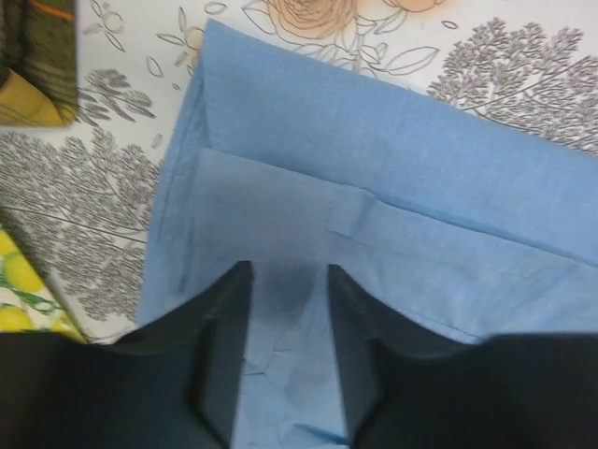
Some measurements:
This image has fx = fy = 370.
* **camera-to-spot at <351, 54> distance:** 14.8 centimeters
* **camera range to the spot at <31, 197>:** 18.8 centimeters
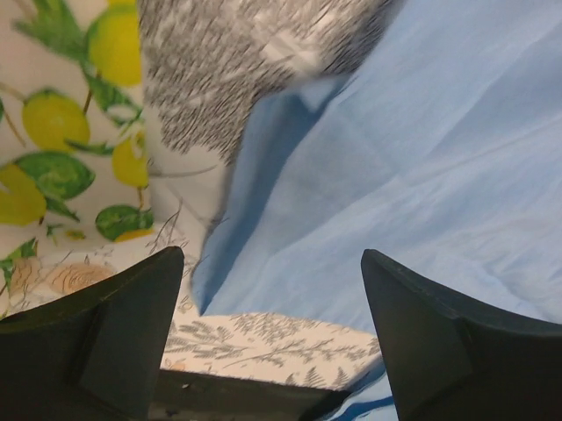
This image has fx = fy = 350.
* **camera-to-spot at <392, 82> distance:** 14.6 centimeters
* **camera range to the spot at <347, 42>:** 13.2 centimeters
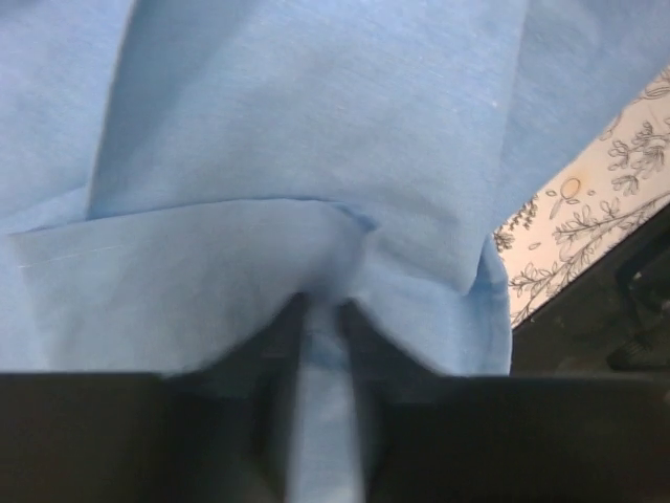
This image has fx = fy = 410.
* **camera-to-spot at <289, 29> distance:** 9.5 centimeters
* **camera range to the spot at <400, 114>:** 10.6 centimeters
